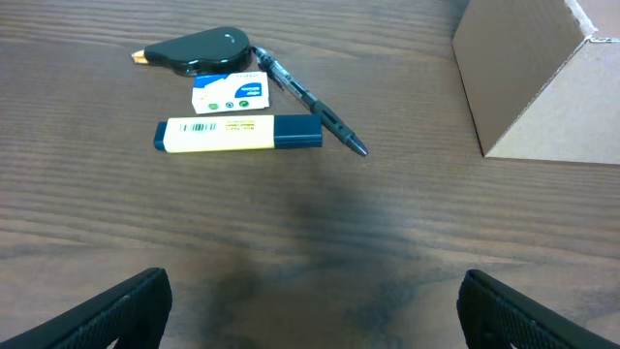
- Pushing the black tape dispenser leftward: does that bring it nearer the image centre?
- No.
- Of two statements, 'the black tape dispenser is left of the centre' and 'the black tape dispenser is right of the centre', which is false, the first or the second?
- The second.
